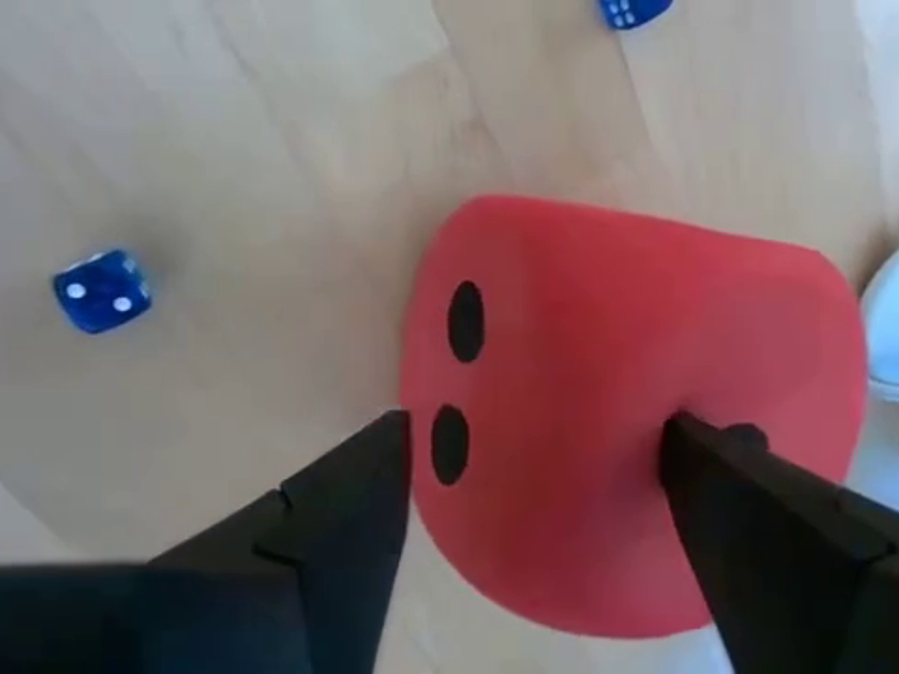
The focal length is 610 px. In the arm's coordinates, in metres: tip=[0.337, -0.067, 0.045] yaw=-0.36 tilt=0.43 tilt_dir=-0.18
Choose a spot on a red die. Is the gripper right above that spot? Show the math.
Red die: at (641, 450)
Spot straight below the gripper: (546, 437)
Gap right in the image ≈ 0.010 m
Gap up in the image ≈ 0.002 m
Image right, in the arm's axes = (cos(yaw), sin(yaw)) = (cos(-0.36), sin(-0.36)) = (0.936, -0.352)
Image up, in the arm's axes = (-sin(yaw), cos(yaw)) = (0.352, 0.936)
Move = gap right × image right + gap up × image up = 0.010 × (0.936, -0.352) + 0.002 × (0.352, 0.936) = (0.010, -0.002) m
Goal = tip + move = (0.337, -0.067) + (0.010, -0.002) = (0.347, -0.069) m
Distance to move = √(0.010² + (-0.002)²) = 0.010 m
Lined up (within 0.02 m)? 0.010 < 0.02, so yes
